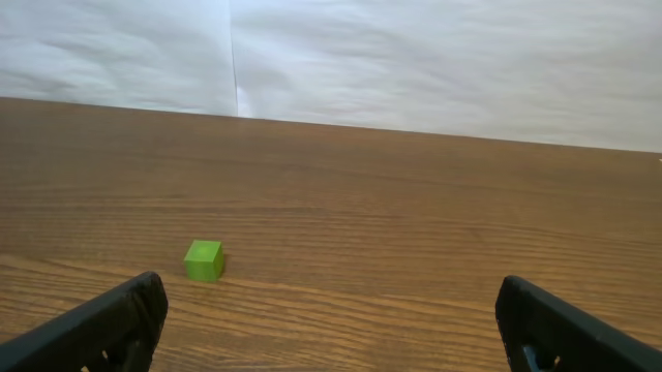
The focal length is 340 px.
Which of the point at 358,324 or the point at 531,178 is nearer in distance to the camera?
the point at 358,324

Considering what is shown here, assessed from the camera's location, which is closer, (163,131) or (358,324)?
(358,324)

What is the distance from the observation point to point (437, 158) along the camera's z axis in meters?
0.551

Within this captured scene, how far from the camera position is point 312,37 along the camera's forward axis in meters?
0.555

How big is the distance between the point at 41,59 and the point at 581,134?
0.996m

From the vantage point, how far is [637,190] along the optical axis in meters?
0.499

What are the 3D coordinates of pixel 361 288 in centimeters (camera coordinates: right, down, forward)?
(3.0, 9.3, 31.8)

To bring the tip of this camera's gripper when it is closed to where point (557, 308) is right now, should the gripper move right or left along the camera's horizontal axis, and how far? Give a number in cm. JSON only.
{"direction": "right", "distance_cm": 5.2}

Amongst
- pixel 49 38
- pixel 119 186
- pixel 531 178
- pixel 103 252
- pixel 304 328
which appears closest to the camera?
pixel 304 328

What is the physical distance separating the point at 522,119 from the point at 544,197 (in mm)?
193

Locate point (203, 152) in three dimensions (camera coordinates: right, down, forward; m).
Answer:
(-0.196, -0.058, 0.524)

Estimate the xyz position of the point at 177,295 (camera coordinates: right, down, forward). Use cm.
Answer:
(-13.6, 9.4, 30.1)

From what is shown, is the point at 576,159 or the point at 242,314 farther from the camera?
the point at 576,159

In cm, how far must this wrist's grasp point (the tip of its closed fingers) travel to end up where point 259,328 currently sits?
20.5

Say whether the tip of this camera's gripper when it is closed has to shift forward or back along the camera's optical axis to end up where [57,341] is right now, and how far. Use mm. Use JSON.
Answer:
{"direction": "back", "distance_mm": 34}

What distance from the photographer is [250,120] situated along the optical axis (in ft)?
2.091

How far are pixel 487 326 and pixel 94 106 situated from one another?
75.1cm

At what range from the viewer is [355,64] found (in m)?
0.572

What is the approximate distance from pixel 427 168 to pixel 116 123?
538 mm

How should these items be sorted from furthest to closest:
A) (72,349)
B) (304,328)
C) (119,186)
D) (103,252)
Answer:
(119,186)
(103,252)
(304,328)
(72,349)

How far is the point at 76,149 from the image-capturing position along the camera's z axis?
1.679 feet

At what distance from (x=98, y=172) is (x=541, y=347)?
53.2 centimetres

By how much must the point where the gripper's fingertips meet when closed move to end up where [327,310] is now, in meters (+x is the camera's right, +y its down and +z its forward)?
(-0.002, 0.075, 0.197)

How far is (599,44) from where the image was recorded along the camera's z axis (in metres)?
0.521

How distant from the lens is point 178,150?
52.6cm

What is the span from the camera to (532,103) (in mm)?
582

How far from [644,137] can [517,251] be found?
1.473ft
